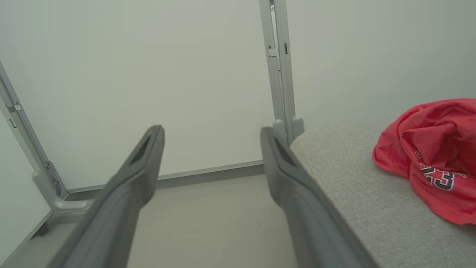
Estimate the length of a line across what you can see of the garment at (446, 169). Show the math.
Physical size ≈ 13.1 cm
Edge pixels: (438, 215), (459, 99)
Apparent size = sqrt((459 - 438)^2 + (215 - 99)^2) = 118 px
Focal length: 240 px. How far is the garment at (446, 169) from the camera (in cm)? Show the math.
Depth = focal length * physical size / apparent size = 240 * 13.1 / 118 = 26.6 cm
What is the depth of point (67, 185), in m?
1.056
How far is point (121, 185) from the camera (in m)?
0.078
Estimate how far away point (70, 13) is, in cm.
79.9
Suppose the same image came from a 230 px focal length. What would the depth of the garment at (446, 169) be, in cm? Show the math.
Depth = focal length * physical size / apparent size = 230 * 13.1 / 118 = 25.5 cm
